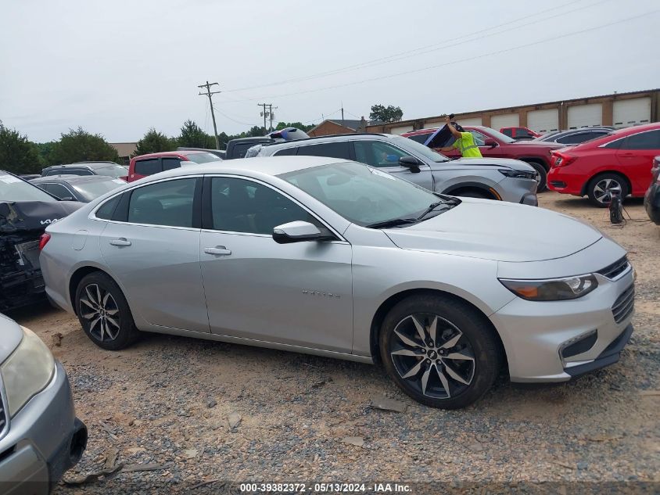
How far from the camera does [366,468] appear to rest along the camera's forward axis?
2.88m

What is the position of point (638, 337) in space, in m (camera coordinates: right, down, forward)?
(2.32, 0.68, 4.03)

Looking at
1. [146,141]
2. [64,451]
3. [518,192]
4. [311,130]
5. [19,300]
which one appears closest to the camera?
[64,451]

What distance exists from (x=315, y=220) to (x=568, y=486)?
214 cm

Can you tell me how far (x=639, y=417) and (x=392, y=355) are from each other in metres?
1.44

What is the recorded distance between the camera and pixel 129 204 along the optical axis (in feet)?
15.5

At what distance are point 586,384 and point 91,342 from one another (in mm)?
4248

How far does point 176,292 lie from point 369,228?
168 centimetres

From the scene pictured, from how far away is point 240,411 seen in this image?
3593 millimetres

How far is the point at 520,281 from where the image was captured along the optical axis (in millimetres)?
3014

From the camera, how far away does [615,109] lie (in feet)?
130

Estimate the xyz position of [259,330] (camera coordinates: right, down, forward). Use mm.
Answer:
(-518, 607, 3918)

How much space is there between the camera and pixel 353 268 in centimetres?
345

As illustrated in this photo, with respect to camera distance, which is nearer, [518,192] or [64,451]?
[64,451]

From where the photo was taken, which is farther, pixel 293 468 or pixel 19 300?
pixel 19 300

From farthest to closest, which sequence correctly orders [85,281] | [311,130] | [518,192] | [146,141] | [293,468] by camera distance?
[311,130] → [146,141] → [518,192] → [85,281] → [293,468]

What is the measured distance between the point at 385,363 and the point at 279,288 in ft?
2.92

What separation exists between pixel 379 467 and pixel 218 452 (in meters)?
0.97

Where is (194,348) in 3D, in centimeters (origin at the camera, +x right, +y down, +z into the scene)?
(-120, 89, 473)

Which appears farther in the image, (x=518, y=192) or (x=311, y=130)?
(x=311, y=130)

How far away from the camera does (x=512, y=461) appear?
9.22 ft

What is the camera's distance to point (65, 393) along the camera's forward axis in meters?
2.62

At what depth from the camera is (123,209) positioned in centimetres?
473
